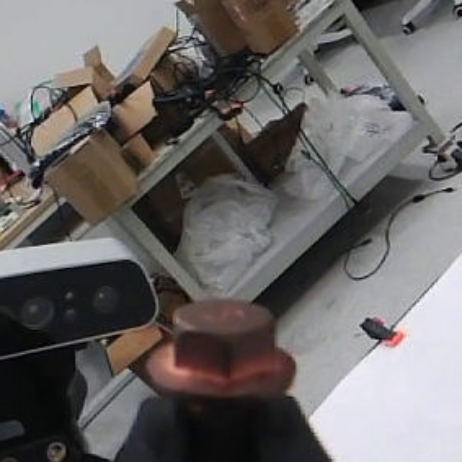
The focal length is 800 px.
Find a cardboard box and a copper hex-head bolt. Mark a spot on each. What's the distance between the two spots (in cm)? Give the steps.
Cardboard box: pixel (93, 177), depth: about 242.7 cm
Copper hex-head bolt: pixel (224, 353), depth: about 10.8 cm
Gap across the image: about 41.5 cm
Depth gap = 242.7 - 10.8 = 231.9 cm
Straight-line distance = sqrt(gap across the image^2 + depth gap^2) = sqrt(41.5^2 + 231.9^2) = 235.6 cm
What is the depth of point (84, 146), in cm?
240.6
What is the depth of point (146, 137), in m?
2.670
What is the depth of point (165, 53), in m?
2.846
